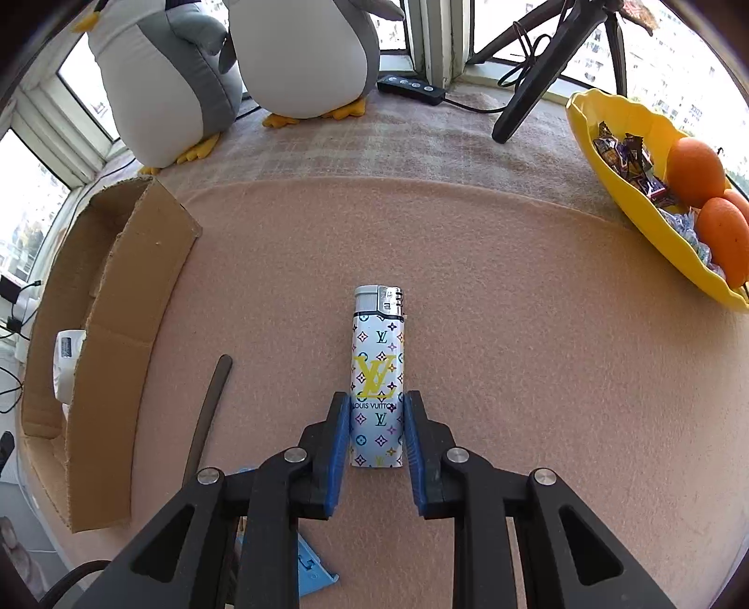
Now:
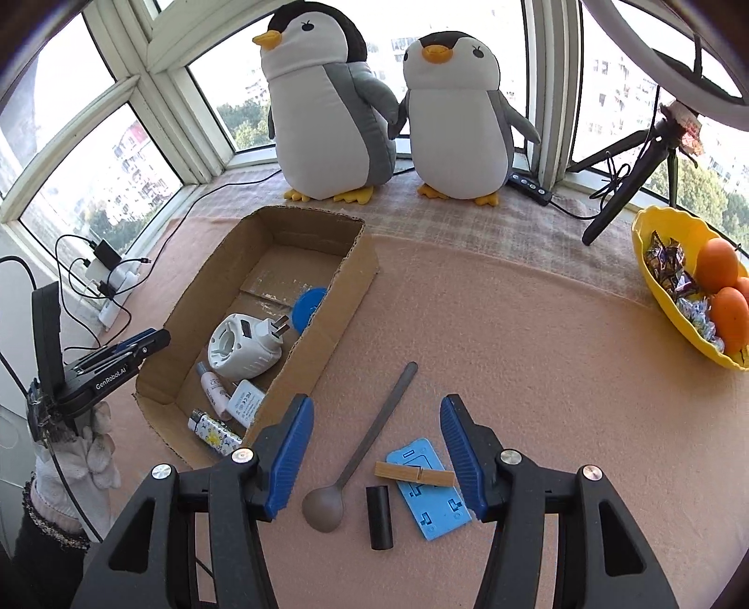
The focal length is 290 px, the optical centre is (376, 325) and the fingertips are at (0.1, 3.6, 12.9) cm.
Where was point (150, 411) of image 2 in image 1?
[36, 450]
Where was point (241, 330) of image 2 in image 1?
[61, 350]
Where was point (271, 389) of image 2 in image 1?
[70, 418]
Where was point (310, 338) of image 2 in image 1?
[93, 350]
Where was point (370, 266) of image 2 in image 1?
[179, 232]
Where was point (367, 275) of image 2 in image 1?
[175, 244]
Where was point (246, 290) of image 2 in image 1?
[93, 294]
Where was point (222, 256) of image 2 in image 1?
[64, 264]
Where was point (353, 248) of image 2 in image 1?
[131, 219]
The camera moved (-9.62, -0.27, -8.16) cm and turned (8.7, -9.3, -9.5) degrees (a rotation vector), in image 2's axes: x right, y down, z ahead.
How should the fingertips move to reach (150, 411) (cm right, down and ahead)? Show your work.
Same point in image 1: (36, 450)
Lens distortion: too large to triangulate
Depth by eye ~ 21.3 cm
Right of the camera ~ -22.3 cm
Down from the camera ~ 8.5 cm
Offset = (right, down, depth) - fingertips = (-22.3, 8.5, 21.3) - (0.1, 3.6, 12.9) = (-22.4, 4.9, 8.4) cm
Would closing now pinch that exact spot? no
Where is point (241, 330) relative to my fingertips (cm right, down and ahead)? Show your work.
Same point in image 1: (61, 350)
Lens distortion: too large to triangulate
Depth by eye ~ 22.9 cm
Right of the camera ~ -11.5 cm
Down from the camera ~ 0.4 cm
Offset = (right, down, depth) - fingertips = (-11.5, 0.4, 22.9) - (0.1, 3.6, 12.9) = (-11.6, -3.2, 10.0) cm
Would closing now pinch that exact spot? no
